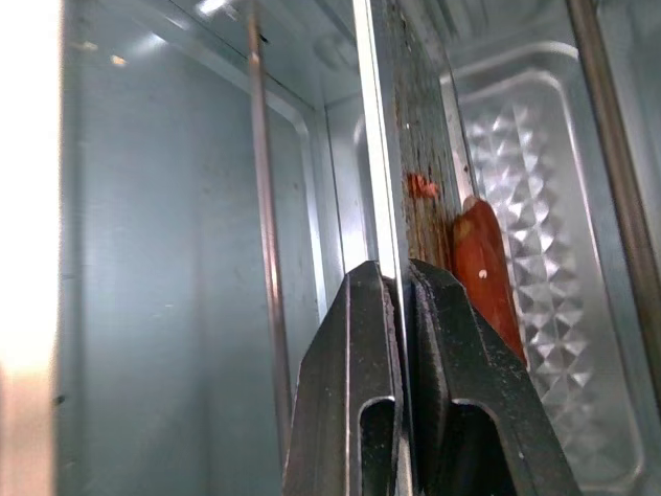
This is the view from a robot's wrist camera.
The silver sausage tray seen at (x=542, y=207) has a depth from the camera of 8.5in.
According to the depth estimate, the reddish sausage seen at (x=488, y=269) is 6.2in from the camera.
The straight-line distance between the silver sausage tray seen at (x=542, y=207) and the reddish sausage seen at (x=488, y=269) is 3.3in.
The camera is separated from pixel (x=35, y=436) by 4.8in.
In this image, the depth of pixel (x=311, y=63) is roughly 8.9in.
